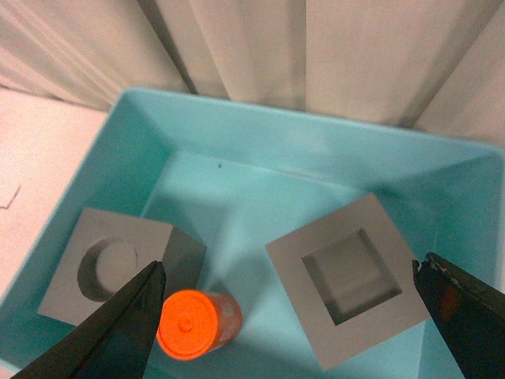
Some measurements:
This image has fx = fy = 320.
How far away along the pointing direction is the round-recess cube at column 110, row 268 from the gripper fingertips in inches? 4.7
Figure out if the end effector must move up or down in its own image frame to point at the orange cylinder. down
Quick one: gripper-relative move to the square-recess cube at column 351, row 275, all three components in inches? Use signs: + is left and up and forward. (-2.4, -3.5, +3.3)
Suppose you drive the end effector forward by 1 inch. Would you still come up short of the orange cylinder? yes
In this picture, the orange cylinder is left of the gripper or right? left
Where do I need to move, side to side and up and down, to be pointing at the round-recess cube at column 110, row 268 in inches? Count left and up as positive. (+5.0, -4.6)
